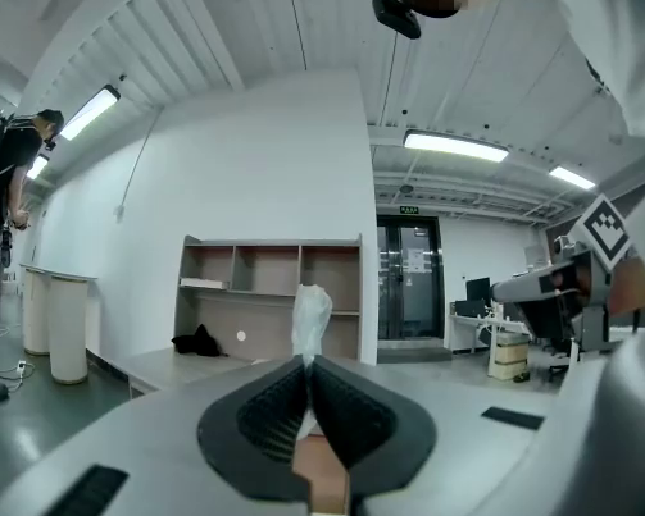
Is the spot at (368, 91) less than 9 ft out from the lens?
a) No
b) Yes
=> b) Yes
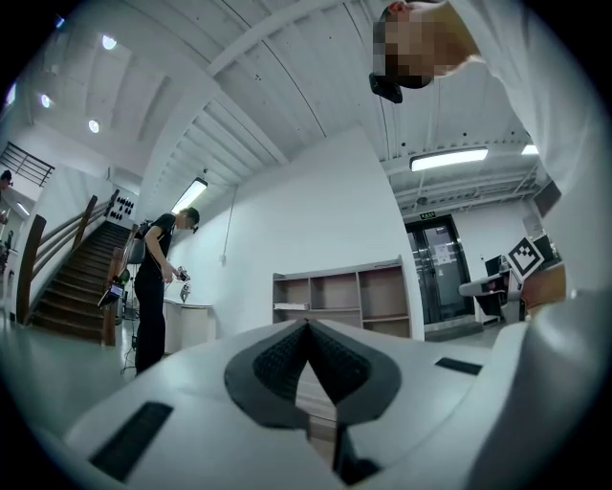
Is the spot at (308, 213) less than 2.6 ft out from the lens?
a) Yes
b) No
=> b) No
